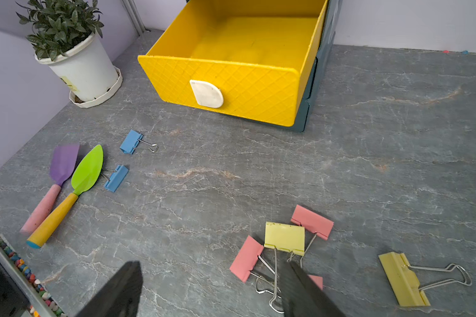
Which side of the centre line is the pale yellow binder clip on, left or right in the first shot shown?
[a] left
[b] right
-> [b]
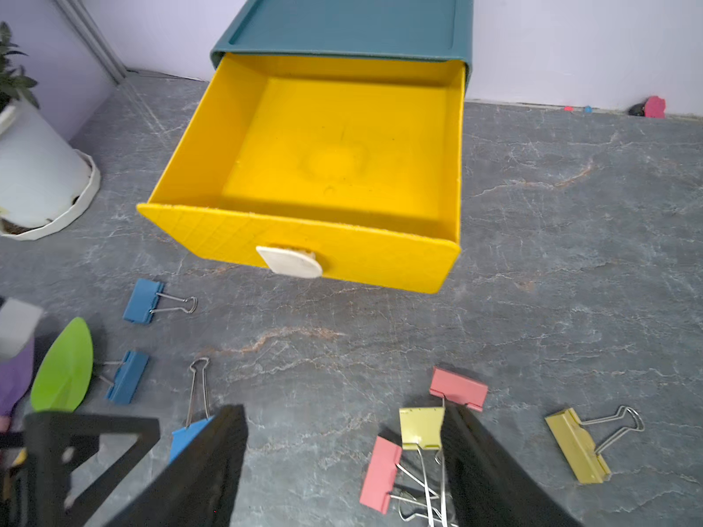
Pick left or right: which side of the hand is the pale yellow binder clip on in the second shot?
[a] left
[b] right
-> [b]
